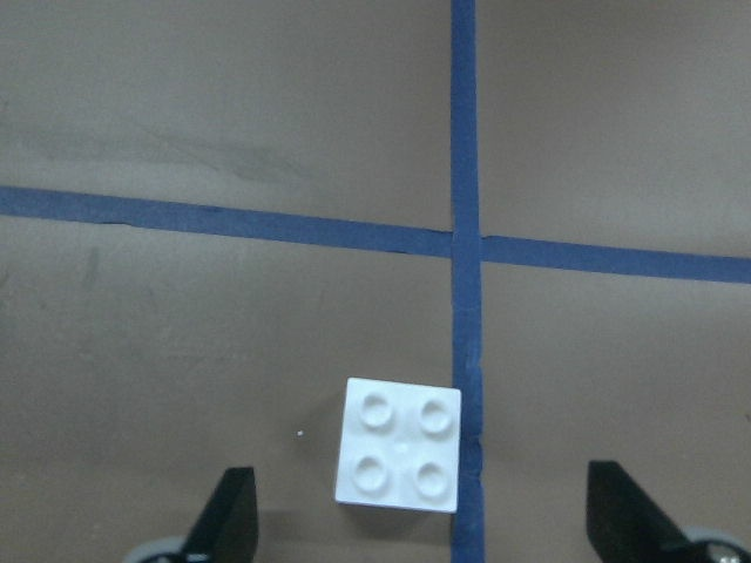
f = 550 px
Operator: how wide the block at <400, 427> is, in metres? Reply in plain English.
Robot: The real width of the block at <400, 427> is roughly 0.032 metres.
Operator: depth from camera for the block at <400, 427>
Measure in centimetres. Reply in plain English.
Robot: From the lens, the block at <400, 427> is about 14.7 centimetres away.
